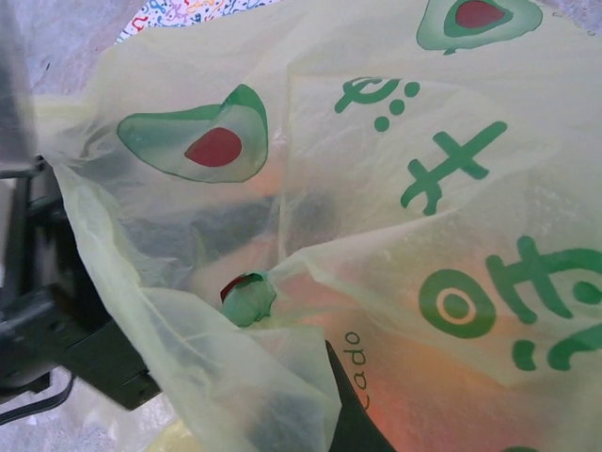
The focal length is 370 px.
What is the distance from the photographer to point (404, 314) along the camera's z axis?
0.648 ft

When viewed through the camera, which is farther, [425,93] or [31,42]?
[31,42]

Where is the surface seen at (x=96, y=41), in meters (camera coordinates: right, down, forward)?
(-0.242, -0.214, 0.422)

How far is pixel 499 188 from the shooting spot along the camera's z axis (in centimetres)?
21.7

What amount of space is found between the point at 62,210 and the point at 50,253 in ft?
0.059

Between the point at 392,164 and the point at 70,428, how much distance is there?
33.8 centimetres

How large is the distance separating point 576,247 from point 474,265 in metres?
0.057

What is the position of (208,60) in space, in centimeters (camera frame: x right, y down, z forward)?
(-8.3, -14.3, 31.5)

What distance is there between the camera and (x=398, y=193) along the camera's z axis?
23.5 centimetres

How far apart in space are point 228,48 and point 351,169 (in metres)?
0.165

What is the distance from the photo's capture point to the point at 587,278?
19.5 centimetres

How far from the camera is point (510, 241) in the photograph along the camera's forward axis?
0.674ft

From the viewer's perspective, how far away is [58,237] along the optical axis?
12.9cm

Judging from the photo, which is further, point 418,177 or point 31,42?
point 31,42

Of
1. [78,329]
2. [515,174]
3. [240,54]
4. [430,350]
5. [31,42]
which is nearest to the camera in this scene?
[78,329]

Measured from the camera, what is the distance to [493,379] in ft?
0.588

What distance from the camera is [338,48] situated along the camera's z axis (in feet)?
0.955

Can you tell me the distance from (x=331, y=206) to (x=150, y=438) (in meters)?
0.223

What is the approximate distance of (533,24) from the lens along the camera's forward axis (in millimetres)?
239

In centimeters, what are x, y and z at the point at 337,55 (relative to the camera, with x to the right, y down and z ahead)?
(2.6, -13.6, 29.1)

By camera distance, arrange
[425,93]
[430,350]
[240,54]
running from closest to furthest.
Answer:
1. [430,350]
2. [425,93]
3. [240,54]

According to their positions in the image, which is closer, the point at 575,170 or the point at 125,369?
the point at 125,369

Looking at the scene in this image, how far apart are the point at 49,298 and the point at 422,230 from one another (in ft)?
0.581
